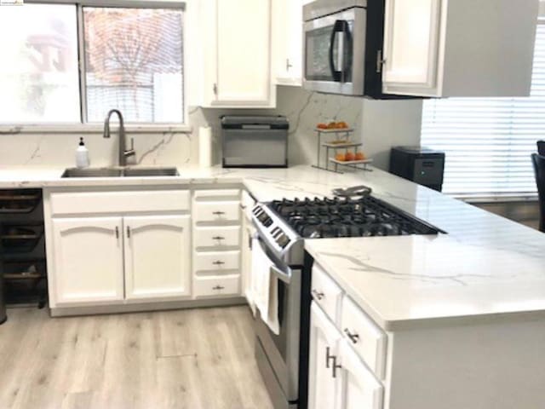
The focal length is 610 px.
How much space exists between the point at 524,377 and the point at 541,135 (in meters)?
3.78

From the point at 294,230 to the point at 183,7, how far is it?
2.26 m

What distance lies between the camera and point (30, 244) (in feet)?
12.7

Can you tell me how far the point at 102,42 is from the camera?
13.4 ft

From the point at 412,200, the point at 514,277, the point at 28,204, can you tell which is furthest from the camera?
the point at 28,204

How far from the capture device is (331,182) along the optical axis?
3.67m

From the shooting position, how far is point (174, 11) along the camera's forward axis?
4129 mm

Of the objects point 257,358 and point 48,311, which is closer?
point 257,358

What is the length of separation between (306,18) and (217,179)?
108 centimetres

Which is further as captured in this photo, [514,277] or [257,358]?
[257,358]

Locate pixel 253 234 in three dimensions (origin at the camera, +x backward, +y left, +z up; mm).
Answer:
(-3035, 95, -150)

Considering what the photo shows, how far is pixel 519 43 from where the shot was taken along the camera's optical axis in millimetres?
2105

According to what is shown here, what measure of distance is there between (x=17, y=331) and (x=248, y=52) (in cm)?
220

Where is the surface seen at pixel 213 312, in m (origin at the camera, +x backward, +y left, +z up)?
(-3.89, 0.38, -0.69)

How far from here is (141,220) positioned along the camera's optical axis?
368 cm

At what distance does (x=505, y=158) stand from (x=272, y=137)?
2105 millimetres

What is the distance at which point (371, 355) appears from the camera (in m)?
1.72

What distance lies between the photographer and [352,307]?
1888 mm

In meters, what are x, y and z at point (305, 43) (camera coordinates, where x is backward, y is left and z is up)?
(-3.30, -0.18, 0.87)

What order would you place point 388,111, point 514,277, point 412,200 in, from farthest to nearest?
point 388,111 > point 412,200 > point 514,277

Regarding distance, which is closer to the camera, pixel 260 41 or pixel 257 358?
pixel 257 358

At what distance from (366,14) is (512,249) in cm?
113

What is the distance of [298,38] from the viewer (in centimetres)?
362
